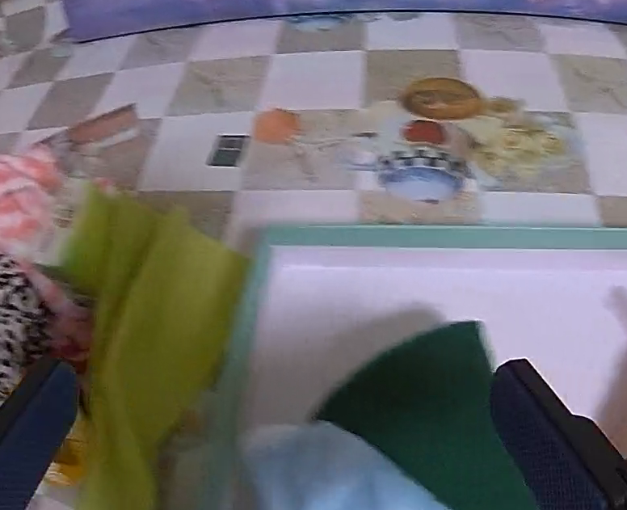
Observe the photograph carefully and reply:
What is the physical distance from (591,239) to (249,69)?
0.252 meters

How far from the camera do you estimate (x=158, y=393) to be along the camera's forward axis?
8.28 inches

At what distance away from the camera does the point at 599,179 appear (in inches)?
9.69

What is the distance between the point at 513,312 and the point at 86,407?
19.7 centimetres

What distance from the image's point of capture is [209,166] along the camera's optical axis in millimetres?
290

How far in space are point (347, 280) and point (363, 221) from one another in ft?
0.120

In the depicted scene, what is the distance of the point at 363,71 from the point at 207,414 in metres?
0.235

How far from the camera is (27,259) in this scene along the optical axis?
0.211 m

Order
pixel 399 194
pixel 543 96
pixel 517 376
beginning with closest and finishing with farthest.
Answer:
pixel 517 376, pixel 399 194, pixel 543 96

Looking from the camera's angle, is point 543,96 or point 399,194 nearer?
point 399,194

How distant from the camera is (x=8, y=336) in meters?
0.193

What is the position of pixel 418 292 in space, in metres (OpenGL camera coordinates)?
(0.049, -0.018, -0.227)

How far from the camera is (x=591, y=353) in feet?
0.650

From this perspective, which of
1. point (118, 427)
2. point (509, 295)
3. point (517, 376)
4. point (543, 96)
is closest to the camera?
point (517, 376)

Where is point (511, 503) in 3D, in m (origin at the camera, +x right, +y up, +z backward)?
(0.069, -0.087, -0.148)

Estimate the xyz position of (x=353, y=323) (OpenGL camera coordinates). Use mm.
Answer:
(18, -31, -224)

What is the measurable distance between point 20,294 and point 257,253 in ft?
0.381

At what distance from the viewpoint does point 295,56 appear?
0.334m

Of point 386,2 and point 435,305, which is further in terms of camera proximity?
point 386,2

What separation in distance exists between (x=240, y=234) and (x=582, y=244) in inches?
6.79

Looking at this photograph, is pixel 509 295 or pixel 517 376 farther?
pixel 509 295

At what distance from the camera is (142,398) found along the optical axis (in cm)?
20.4

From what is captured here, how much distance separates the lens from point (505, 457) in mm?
157
